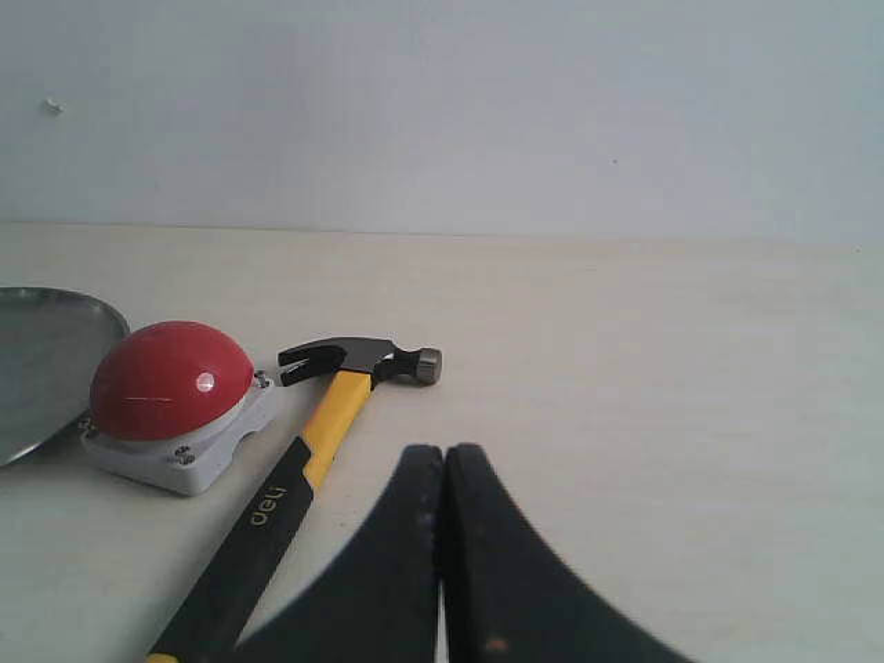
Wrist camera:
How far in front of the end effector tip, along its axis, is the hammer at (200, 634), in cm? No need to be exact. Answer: 11 cm.
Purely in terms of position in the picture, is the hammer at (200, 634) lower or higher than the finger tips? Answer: The hammer at (200, 634) is lower in the picture.
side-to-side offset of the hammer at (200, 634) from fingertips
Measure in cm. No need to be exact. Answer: Roughly 10 cm left.
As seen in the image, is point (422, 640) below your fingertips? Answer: Yes.
